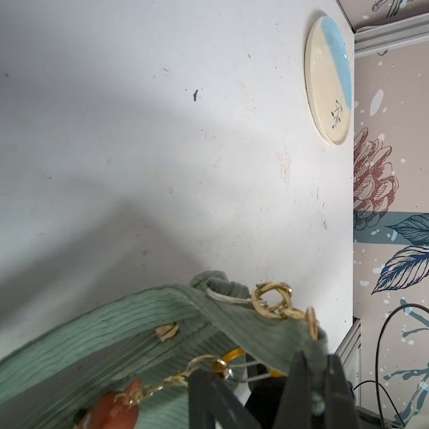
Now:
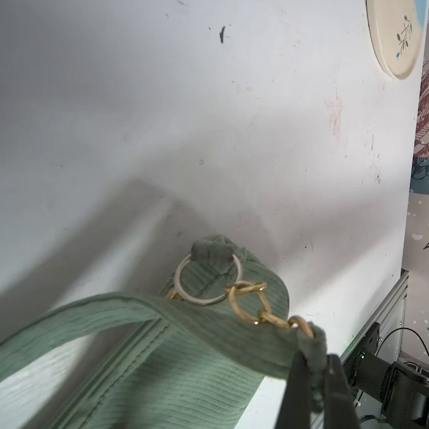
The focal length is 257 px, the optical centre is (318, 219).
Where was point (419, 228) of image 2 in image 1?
[365, 274]
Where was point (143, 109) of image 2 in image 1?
[126, 141]
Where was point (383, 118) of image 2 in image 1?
[325, 174]
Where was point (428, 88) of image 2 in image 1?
[360, 155]
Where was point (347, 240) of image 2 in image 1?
[299, 279]
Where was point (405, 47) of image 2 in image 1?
[338, 122]
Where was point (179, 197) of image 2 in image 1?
[148, 218]
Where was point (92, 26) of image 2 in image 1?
[95, 76]
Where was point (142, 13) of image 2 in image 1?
[135, 73]
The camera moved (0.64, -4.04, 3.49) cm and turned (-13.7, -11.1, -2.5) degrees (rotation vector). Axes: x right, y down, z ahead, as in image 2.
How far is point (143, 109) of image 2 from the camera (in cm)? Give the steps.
Same point in image 1: (126, 141)
Lens distortion: small, but non-square pixels can throw off triangulation
Depth ≈ 15.1 cm
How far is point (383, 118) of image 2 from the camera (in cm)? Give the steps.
Same point in image 1: (325, 174)
Lens distortion: small, but non-square pixels can throw off triangulation
Depth ≈ 42.5 cm
